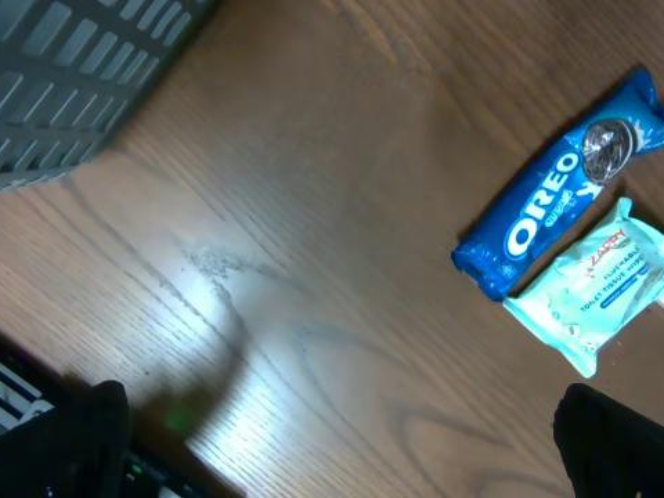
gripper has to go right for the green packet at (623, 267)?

yes

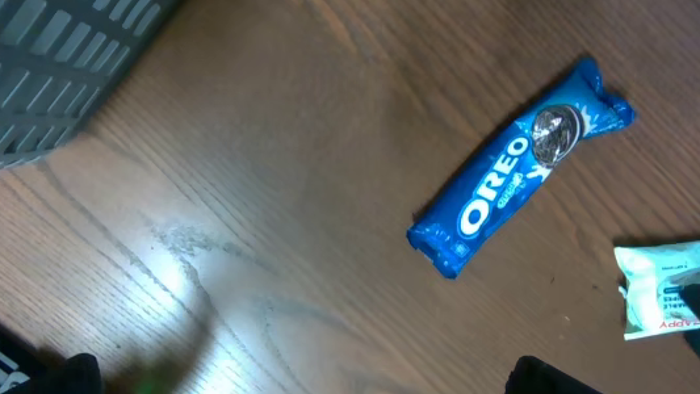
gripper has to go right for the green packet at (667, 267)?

yes

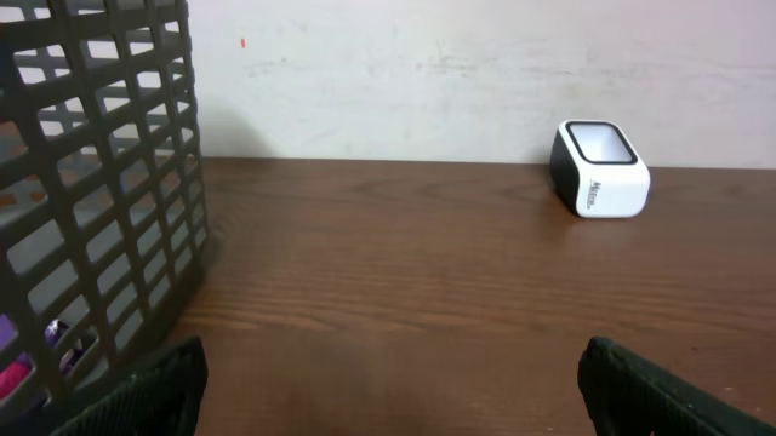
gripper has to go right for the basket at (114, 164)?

no

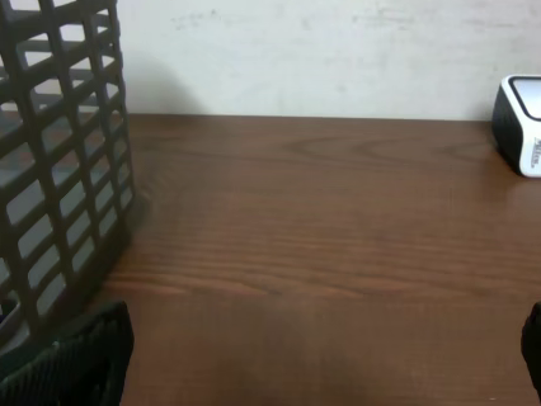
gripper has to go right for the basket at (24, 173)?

no

